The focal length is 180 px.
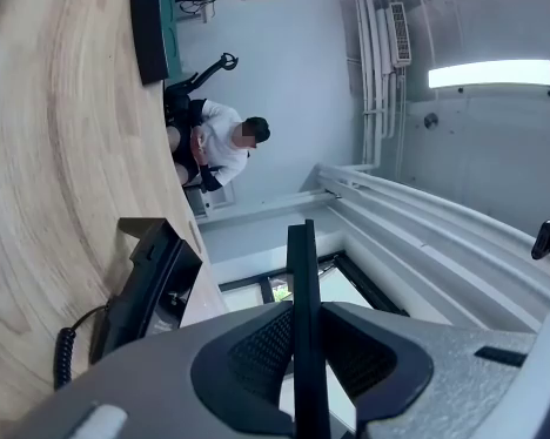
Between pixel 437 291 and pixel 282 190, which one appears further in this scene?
pixel 282 190

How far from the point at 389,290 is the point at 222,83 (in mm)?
2775

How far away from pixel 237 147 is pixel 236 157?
9.2 cm

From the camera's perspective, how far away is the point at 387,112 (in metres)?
1.81

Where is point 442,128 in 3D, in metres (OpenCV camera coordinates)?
(1.924, -1.105, 1.372)

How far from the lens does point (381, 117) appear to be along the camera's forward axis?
184.8 centimetres

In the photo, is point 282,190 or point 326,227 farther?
point 282,190

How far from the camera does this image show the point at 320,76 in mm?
1976

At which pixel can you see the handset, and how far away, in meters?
(302, 309), 0.099 meters

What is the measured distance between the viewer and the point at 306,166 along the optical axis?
2.46 meters

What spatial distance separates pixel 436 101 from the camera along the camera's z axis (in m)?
1.32

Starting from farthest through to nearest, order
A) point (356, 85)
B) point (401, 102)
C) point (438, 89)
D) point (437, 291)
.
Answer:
point (356, 85)
point (401, 102)
point (438, 89)
point (437, 291)

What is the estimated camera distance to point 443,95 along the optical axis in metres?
1.20

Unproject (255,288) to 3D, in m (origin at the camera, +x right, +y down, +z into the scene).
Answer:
(-0.195, 0.647, 1.638)

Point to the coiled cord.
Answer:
(62, 353)

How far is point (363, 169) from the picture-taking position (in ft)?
6.90

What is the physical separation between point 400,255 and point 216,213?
191.5cm

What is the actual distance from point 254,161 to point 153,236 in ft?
7.38

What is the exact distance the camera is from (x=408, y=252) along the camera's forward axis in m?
1.12
